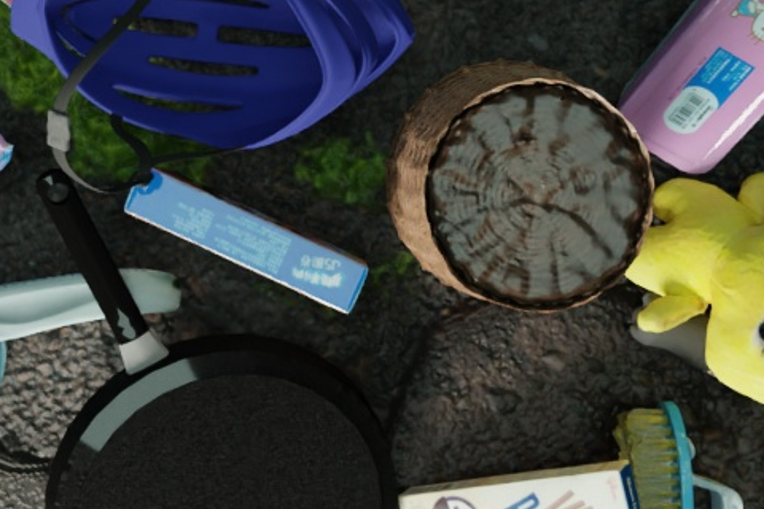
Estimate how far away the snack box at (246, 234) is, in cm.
91.7
